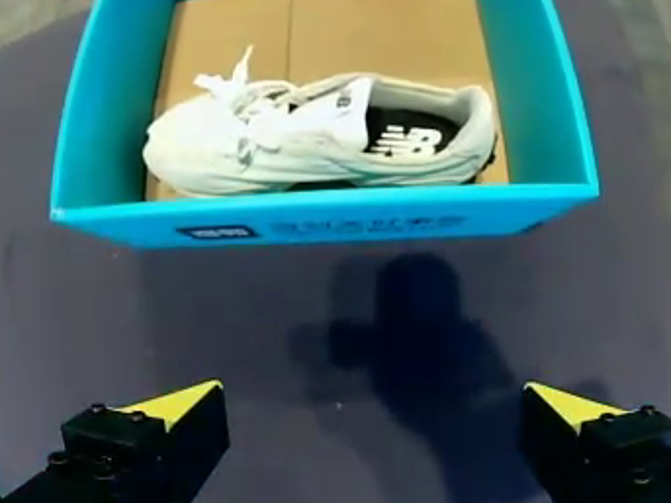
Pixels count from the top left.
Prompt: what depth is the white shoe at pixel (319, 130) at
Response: 10.1 in.

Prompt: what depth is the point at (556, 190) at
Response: 8.8 in.

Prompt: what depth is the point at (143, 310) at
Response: 14.5 in.

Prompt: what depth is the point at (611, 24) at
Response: 15.1 in.

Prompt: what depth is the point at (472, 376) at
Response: 13.7 in.

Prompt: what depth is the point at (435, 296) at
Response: 14.1 in.

